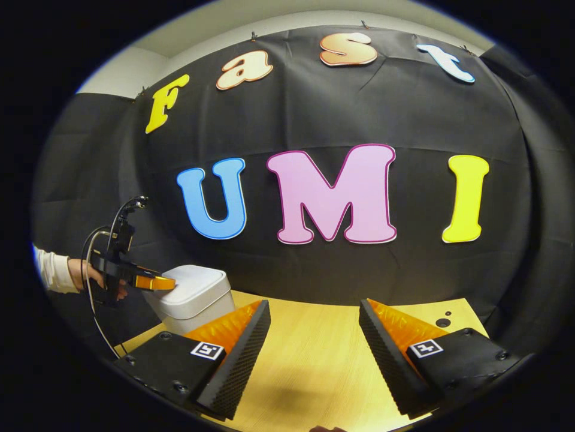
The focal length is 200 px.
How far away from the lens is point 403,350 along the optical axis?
0.059 metres

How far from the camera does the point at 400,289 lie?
52.9cm

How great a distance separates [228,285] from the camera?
0.459m

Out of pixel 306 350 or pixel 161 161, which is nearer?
pixel 306 350

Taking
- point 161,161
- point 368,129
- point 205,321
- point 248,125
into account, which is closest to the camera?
point 205,321

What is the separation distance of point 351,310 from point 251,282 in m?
0.412

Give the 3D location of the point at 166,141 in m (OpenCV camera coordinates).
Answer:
(-0.534, -0.359, 0.650)

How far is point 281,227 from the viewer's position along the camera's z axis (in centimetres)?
59.5

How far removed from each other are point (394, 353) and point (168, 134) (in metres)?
0.937

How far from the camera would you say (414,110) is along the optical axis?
0.364m

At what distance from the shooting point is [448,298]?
1.543 feet

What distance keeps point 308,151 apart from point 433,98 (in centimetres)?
43.1

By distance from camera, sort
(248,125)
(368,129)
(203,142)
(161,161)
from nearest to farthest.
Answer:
(368,129)
(248,125)
(203,142)
(161,161)

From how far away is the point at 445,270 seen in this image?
450 mm

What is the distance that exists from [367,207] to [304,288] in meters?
0.405

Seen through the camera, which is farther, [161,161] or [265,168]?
[161,161]

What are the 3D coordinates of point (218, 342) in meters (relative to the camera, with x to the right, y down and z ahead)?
(-0.041, 0.078, 0.080)

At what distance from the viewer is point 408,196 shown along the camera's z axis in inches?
17.13

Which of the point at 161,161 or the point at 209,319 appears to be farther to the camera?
the point at 161,161

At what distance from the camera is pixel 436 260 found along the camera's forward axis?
1.490ft

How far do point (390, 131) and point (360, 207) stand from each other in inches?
9.91

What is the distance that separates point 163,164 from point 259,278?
688 mm

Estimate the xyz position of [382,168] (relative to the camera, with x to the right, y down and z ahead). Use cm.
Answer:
(23.9, -13.9, 43.6)
